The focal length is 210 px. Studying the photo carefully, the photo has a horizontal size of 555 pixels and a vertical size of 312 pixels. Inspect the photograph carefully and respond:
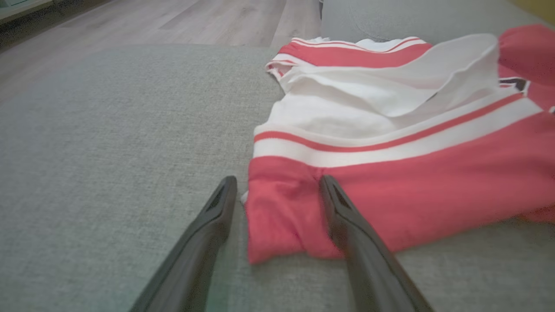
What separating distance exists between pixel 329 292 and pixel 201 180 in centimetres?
7.9

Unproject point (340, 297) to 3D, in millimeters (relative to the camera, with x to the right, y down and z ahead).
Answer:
(23, 49, 78)

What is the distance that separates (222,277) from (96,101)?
179mm

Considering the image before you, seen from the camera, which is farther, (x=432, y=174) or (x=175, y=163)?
(x=175, y=163)

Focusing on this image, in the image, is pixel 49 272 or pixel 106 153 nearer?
pixel 49 272

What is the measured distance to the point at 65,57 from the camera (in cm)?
102.3

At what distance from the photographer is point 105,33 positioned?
122.6cm

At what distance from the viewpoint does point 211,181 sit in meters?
0.111

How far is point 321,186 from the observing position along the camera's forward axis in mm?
99

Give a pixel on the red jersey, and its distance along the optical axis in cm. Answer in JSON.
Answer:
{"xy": [412, 194], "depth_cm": 9.3}

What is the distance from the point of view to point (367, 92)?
12.5 centimetres

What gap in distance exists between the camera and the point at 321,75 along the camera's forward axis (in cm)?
13.8

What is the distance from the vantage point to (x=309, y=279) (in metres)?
0.082

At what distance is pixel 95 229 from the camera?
95 millimetres

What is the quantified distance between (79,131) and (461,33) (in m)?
0.578

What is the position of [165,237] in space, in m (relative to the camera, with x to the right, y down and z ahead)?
(-0.049, 0.032, 0.092)

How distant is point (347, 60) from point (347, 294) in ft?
0.635

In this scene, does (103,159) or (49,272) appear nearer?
(49,272)
